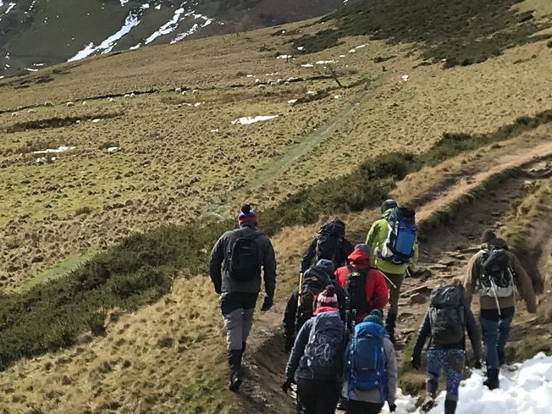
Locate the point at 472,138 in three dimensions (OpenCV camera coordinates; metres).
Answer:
(7.45, -2.59, 29.52)

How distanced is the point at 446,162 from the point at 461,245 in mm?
7028

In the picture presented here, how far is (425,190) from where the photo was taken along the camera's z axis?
21.5 m

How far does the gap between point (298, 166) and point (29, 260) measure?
38.6ft

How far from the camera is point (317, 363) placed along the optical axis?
29.8 ft

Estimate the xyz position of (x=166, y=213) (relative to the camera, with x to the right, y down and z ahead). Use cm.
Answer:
(-437, 25, 3213)

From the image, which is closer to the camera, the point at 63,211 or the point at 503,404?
the point at 503,404

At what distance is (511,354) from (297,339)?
4343mm

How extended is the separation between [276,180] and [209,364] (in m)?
20.2

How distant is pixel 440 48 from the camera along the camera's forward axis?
6550 centimetres

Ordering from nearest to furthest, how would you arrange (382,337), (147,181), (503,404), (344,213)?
(382,337) → (503,404) → (344,213) → (147,181)

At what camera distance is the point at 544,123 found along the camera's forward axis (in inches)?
1125

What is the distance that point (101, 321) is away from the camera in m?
17.8

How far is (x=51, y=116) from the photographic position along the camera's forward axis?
2517 inches

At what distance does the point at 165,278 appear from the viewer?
20.7m

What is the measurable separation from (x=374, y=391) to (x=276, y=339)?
5270 mm

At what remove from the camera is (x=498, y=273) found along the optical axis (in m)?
11.4

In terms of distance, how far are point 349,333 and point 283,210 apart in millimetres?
14016

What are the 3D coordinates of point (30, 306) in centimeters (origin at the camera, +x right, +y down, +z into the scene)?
(-693, 277, 2313)

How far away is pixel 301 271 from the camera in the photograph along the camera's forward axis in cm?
1303

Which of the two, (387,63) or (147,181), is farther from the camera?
(387,63)

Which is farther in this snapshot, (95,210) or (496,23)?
(496,23)

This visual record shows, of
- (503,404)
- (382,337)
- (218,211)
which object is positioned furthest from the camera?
(218,211)
